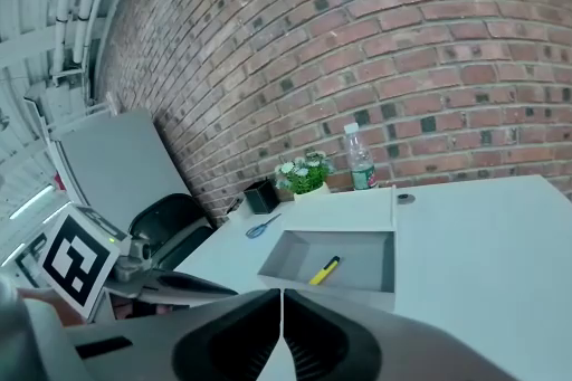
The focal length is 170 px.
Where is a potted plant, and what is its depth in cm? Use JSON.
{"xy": [302, 175], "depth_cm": 47.8}
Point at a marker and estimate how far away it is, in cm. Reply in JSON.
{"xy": [334, 260], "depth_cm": 31.4}
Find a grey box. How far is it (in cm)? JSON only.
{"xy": [366, 266], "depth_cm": 28.5}
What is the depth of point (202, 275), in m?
0.475
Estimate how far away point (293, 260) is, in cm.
37.6
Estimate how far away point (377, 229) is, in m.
0.271
